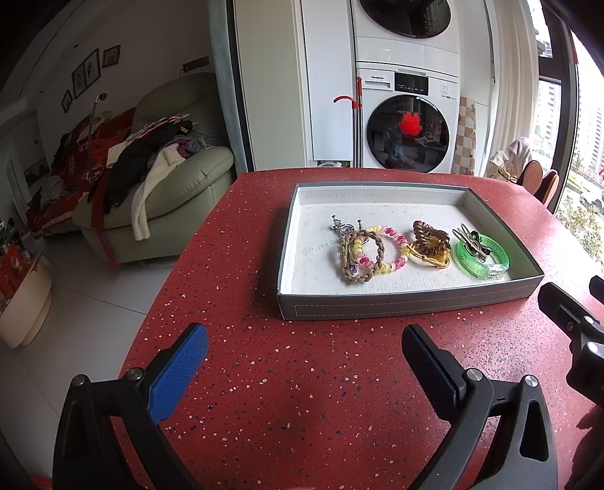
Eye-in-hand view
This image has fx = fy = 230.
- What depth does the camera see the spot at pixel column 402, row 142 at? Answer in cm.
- around 109.8 cm
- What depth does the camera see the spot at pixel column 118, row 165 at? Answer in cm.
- around 71.9 cm
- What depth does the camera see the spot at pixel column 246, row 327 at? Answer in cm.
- around 19.6 cm
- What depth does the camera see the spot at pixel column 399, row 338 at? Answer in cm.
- around 17.3 cm
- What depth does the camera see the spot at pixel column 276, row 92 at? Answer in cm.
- around 80.2 cm
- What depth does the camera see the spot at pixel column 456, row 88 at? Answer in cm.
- around 81.0 cm
